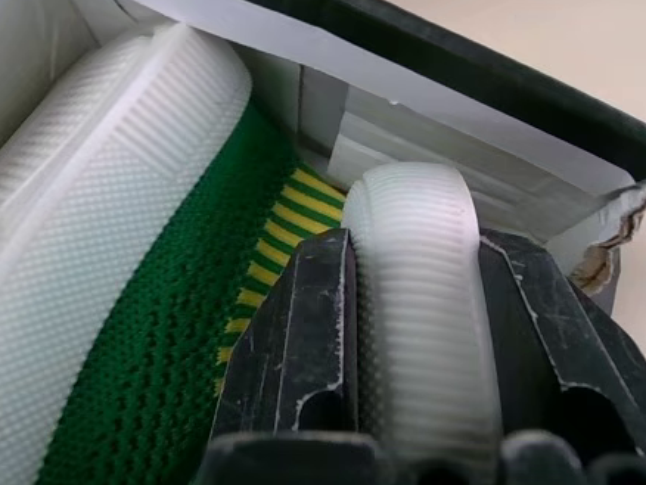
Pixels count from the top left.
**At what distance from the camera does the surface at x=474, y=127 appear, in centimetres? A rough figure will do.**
9 centimetres

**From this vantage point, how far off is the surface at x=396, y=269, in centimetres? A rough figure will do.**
9 centimetres

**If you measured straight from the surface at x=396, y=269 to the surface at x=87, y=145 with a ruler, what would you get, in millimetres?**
53 millimetres

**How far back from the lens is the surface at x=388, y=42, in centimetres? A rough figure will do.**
8 centimetres

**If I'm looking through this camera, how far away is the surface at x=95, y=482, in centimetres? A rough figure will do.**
9 centimetres

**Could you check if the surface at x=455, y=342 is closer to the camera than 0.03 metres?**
no

